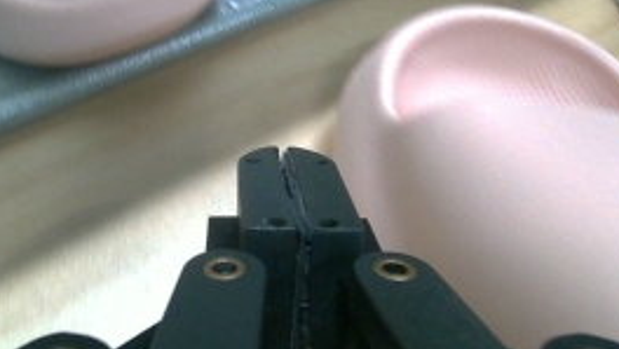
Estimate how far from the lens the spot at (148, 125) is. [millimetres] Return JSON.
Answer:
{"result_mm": 161}
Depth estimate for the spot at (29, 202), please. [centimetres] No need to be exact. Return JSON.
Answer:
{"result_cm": 14}
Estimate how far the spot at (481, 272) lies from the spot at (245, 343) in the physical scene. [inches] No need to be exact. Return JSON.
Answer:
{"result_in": 2}
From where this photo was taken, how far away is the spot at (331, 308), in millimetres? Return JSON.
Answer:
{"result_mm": 83}
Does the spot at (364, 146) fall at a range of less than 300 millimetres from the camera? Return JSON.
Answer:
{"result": true}
